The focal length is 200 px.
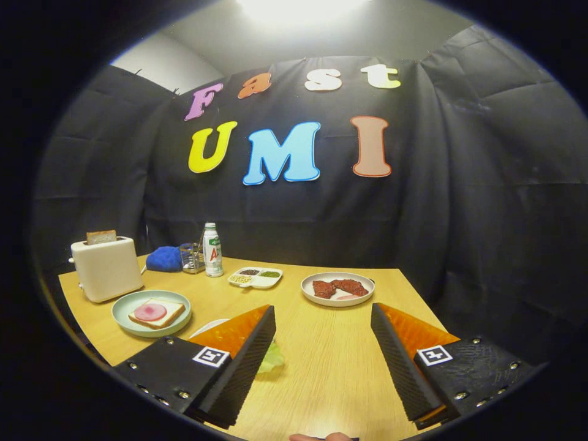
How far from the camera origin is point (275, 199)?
0.723 m

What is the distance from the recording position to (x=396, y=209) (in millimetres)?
605

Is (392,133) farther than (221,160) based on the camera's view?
No

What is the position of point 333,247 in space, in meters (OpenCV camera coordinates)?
(0.133, 0.104, 0.667)

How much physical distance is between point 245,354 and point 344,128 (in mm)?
749

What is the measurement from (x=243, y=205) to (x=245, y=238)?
0.481 ft

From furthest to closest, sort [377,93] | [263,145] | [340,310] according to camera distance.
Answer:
[263,145] → [377,93] → [340,310]

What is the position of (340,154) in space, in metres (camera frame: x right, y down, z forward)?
(0.155, -0.266, 0.646)

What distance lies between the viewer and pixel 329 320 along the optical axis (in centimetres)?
31.8

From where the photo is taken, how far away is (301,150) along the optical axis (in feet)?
2.270

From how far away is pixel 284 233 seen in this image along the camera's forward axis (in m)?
0.714

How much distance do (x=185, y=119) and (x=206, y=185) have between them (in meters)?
0.567

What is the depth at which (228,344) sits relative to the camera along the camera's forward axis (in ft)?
0.255

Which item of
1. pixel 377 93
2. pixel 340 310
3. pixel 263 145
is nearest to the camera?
pixel 340 310

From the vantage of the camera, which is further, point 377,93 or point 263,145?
point 263,145

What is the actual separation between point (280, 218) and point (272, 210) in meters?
0.046

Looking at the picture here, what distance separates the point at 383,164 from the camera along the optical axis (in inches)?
23.28

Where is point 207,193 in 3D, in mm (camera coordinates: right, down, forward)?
(-387, -137, 832)

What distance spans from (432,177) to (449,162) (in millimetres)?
93

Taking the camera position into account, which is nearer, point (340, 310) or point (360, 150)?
point (340, 310)

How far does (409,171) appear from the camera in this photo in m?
0.567

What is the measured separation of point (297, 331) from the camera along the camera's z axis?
0.290m
